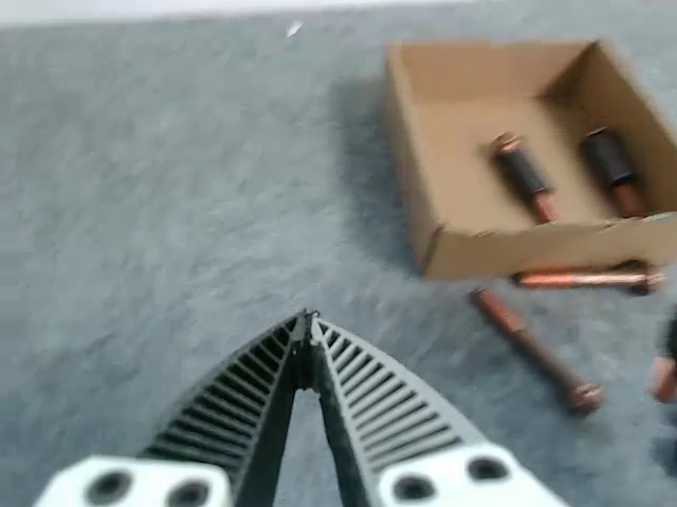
Which is farther out, the spot at pixel (615, 161) or the spot at pixel (197, 70)? Farther: the spot at pixel (197, 70)
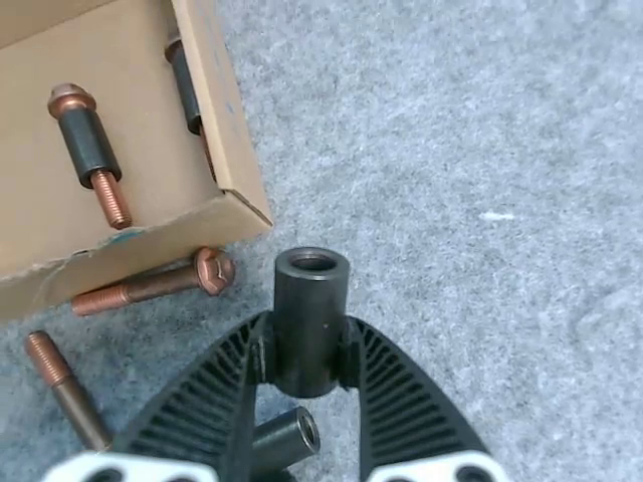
Which is farther out, the spot at pixel (230, 365) or the spot at pixel (135, 358)? Farther: the spot at pixel (135, 358)
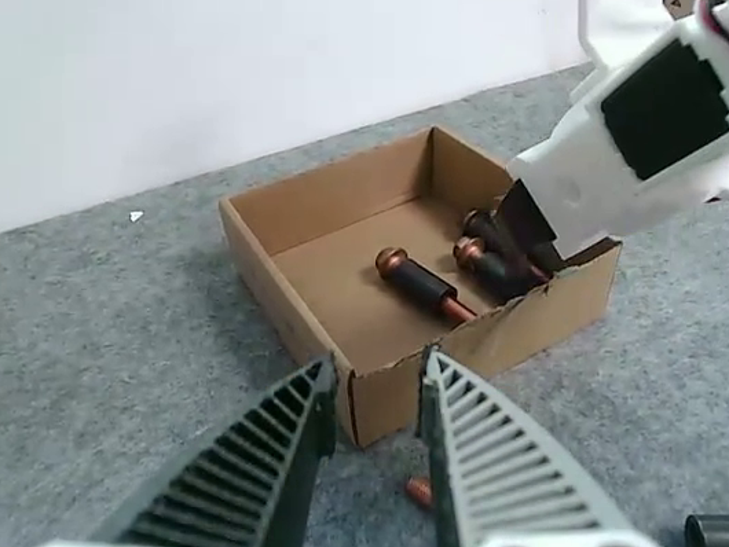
Which is farther out, the spot at pixel (722, 507) or the spot at pixel (212, 91)? Farther: the spot at pixel (212, 91)
